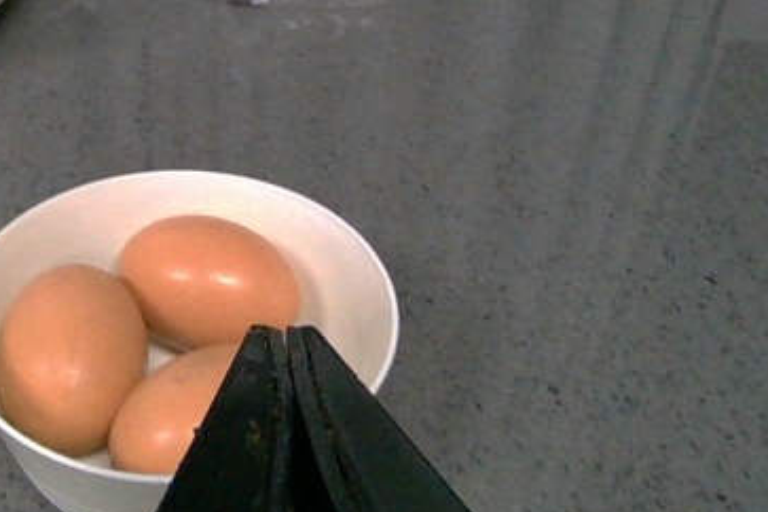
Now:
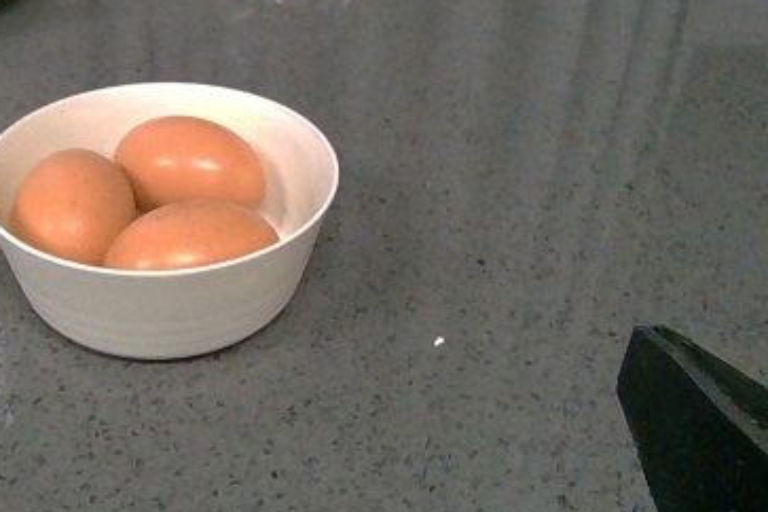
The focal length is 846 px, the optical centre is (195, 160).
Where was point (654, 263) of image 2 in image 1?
[756, 390]
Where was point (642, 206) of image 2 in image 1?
[729, 307]
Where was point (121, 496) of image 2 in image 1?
out of view
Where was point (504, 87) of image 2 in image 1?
[552, 143]
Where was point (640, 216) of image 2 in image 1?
[729, 322]
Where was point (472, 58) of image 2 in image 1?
[512, 102]
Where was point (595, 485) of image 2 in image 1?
out of view
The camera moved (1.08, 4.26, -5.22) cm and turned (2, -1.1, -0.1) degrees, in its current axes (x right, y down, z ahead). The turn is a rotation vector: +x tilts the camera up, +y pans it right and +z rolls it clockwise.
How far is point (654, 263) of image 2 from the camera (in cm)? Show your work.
Match in image 1: (756, 390)
Lens distortion: too large to triangulate
Depth by eye ≈ 30.2 cm
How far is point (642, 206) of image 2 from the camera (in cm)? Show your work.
Match in image 1: (729, 307)
Lens distortion: small
Without the rotation = (729, 307) rotated by (-2, 1.1, 0.1) degrees = (755, 341)
Parallax in y = 341 - 206 = 135 px
Pixels from centre = 341 - 160 = 181 px
Depth = (focal length * move down - pixels from centre * move ahead) / parallax = (846 * 4.26 - 181 * (-5.22)) / 135 = (3603.96 - (-944.82)) / 135 = 4548.78 / 135 = 33.7 cm
